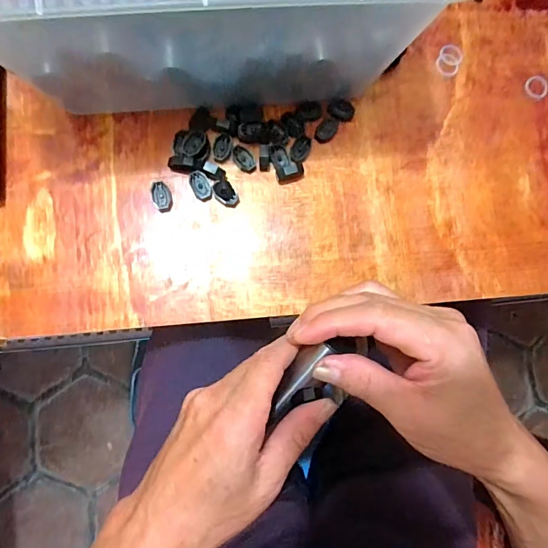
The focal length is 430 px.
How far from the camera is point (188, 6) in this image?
0.667ft

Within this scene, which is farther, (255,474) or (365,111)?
(365,111)

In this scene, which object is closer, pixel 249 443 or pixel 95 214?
pixel 249 443

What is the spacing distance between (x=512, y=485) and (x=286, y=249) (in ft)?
0.689

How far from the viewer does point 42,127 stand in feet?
1.099

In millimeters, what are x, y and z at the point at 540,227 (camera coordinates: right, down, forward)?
(221, -38, 355)

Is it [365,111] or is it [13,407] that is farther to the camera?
[13,407]

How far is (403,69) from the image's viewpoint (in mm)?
358

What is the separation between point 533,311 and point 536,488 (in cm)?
89.5

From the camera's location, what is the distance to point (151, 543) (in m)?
0.238

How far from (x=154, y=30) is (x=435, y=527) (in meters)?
0.506

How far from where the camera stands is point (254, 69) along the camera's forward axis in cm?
28.7

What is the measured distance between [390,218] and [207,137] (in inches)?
6.30

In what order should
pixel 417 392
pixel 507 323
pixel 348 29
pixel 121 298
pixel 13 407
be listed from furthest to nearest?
pixel 507 323 → pixel 13 407 → pixel 121 298 → pixel 348 29 → pixel 417 392

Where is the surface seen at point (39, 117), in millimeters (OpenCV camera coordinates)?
(-184, -123, 336)

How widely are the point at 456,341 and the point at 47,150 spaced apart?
321 mm

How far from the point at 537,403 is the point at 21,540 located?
116.8 centimetres

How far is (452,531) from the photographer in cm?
44.2

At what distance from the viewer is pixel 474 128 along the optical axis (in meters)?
0.360

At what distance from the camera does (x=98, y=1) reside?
0.198 meters

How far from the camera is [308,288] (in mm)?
334

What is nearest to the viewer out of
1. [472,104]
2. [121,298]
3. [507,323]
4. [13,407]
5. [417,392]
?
[417,392]

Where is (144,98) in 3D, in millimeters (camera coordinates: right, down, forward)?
(-100, -135, 329)
